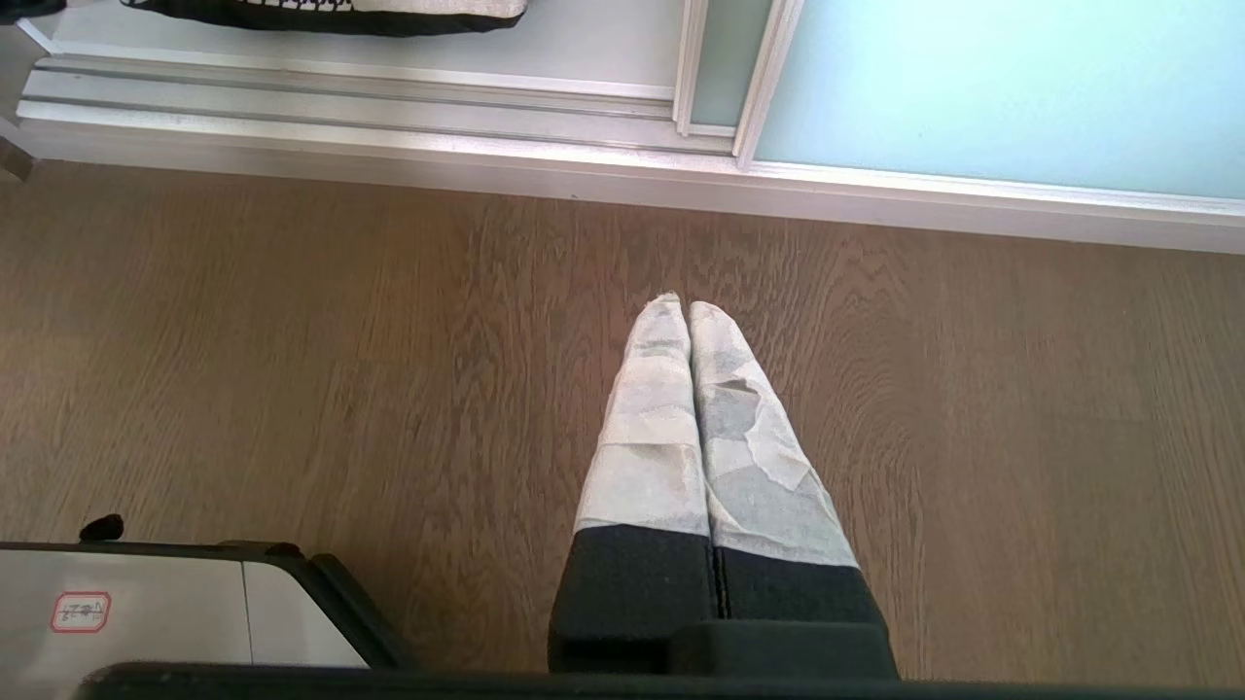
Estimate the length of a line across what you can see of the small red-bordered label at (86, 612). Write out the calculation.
Physical span ≈ 3.4 cm
Opposite edges: (53, 612), (108, 612)
Apparent span = 108 - 53 = 55 px
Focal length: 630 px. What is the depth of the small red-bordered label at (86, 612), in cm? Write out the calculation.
Distance from the camera = focal length · physical span / apparent span = 630 · 3.4 / 55 = 38.9 cm
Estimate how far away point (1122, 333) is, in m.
0.714
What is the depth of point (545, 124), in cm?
70.1
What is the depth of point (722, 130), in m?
0.678
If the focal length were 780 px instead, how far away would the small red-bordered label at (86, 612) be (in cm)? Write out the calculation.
Distance from the camera = focal length · physical span / apparent span = 780 · 3.4 / 55 = 48.2 cm
